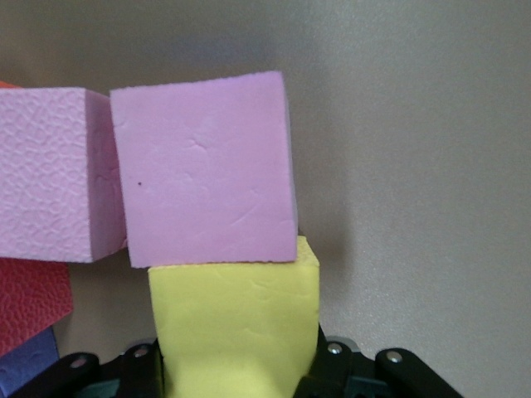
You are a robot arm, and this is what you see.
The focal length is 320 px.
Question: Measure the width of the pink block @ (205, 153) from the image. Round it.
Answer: 6cm

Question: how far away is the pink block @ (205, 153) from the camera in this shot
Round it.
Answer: 11cm

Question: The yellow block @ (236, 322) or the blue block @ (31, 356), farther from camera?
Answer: the blue block

